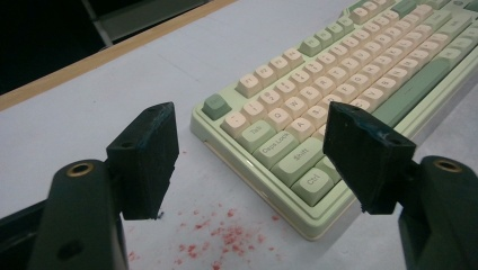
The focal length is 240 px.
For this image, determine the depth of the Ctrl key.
~0.154 m
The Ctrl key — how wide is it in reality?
~0.023 m
